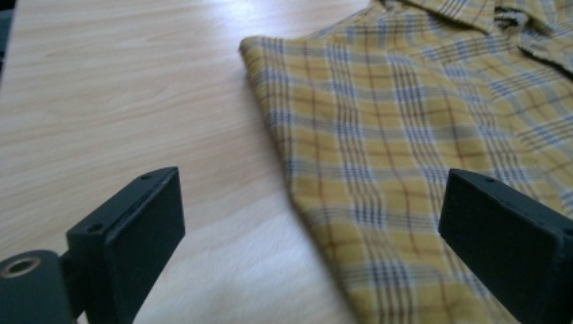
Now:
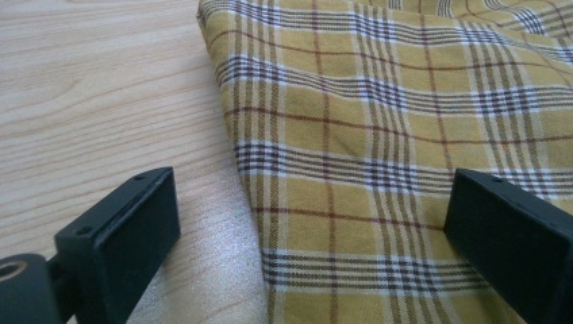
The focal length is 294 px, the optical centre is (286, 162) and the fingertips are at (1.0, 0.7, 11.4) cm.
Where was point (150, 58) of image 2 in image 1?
[208, 74]
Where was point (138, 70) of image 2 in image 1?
[201, 81]
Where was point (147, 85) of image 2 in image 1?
[208, 89]
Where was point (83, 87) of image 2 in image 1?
[168, 90]
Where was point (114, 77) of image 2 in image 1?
[186, 85]
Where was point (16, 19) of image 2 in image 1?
[118, 51]
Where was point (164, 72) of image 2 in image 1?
[217, 81]
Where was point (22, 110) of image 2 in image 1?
[135, 103]
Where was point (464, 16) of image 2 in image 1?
[392, 50]
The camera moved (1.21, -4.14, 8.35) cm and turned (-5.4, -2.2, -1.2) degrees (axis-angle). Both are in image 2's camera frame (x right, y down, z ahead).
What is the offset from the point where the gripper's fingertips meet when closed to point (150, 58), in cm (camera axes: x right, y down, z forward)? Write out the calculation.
Same point in image 1: (208, 74)
Lens distortion: small
With the camera's turn undone = (208, 74) rotated by (5.4, 2.2, 1.2) degrees = (220, 42)
Disparity in x = 220 - 150 = 70 px
Pixels from centre = 220 - 286 = -66 px
Depth = (focal length * move right - pixels from centre * move ahead) / disparity = (294 * 1.21 - (-66) * 8.35) / 70 = (355.74 - (-551.1)) / 70 = 906.84 / 70 = 13.0 cm
Right of the camera = (x - centre x) * depth / focal length = (150 - 286) * 13.0 / 294 = -6.0 cm
Down from the camera = (y - centre y) * depth / focal length = (58 - 162) * 13.0 / 294 = -4.6 cm
From the fingertips = (right, down, depth) - fingertips = (-6.0, -4.6, 13.0) - (1.0, 0.7, 11.4) = (-7.0, -5.3, 1.6) cm
Between the fingers? no
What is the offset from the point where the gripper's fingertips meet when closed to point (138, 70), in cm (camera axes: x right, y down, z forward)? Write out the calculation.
Same point in image 1: (201, 81)
Lens distortion: small
With the camera's turn undone = (201, 81) rotated by (5.4, 2.2, 1.2) degrees = (213, 50)
Disparity in x = 213 - 138 = 75 px
Pixels from centre = 213 - 286 = -73 px
Depth = (focal length * move right - pixels from centre * move ahead) / disparity = (294 * 1.21 - (-73) * 8.35) / 75 = (355.74 - (-609.55)) / 75 = 965.29 / 75 = 12.9 cm
Right of the camera = (x - centre x) * depth / focal length = (138 - 286) * 12.9 / 294 = -6.5 cm
Down from the camera = (y - centre y) * depth / focal length = (70 - 162) * 12.9 / 294 = -4.0 cm
From the fingertips = (right, down, depth) - fingertips = (-6.5, -4.0, 12.9) - (1.0, 0.7, 11.4) = (-7.5, -4.7, 1.5) cm
Between the fingers? no
